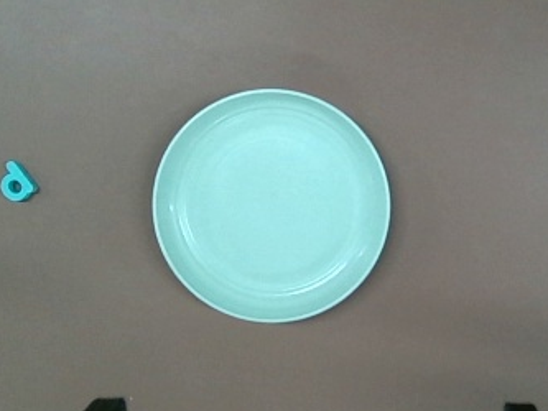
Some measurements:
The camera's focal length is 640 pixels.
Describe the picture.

An empty pale mint-green plate sits on a plain brownish-grey surface, with a small teal character-shaped piece at the left and dark gripper tips at the bottom edge.

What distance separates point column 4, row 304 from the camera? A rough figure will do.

Somewhere near 60 cm.

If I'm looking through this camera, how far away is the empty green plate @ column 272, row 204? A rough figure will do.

Its depth is about 56 cm.

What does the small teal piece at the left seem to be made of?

Probably plastic or foam

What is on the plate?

Nothing, it is empty

